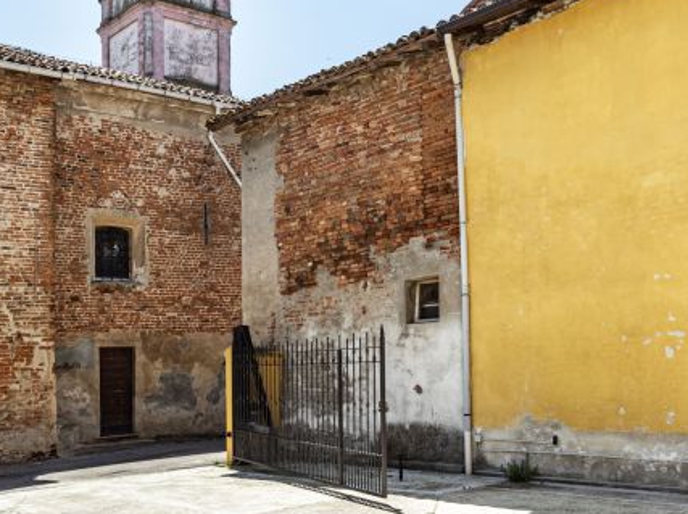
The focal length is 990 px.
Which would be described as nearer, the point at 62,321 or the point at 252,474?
the point at 252,474

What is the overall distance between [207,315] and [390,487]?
857cm

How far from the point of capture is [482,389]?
38.5 feet

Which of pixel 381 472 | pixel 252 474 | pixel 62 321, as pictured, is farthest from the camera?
pixel 62 321

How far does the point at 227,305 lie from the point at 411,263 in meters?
7.22

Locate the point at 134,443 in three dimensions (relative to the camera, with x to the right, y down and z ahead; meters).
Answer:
(-3.68, 3.27, 17.59)

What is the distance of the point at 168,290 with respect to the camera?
18.3m

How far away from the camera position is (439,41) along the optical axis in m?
12.2

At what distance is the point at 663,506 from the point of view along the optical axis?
898 cm

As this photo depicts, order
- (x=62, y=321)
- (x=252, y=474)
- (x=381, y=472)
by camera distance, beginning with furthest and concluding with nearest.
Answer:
(x=62, y=321) > (x=252, y=474) > (x=381, y=472)

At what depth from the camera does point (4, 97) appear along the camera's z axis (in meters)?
15.9

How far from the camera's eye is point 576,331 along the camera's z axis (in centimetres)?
1068

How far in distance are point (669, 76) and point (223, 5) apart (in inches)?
660

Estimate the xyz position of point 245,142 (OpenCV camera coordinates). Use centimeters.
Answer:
(-158, -184, 1580)

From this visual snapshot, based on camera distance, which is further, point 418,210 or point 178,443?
point 178,443

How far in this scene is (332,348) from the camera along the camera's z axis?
1278 centimetres

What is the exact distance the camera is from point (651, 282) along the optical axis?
992cm

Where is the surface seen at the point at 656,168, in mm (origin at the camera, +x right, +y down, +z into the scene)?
(3075, -879, 9866)

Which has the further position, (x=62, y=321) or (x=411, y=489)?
(x=62, y=321)

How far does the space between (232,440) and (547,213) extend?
5490 millimetres

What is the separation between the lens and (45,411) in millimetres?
16234

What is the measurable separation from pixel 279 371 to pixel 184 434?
178 inches

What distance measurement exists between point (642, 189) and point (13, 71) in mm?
10670
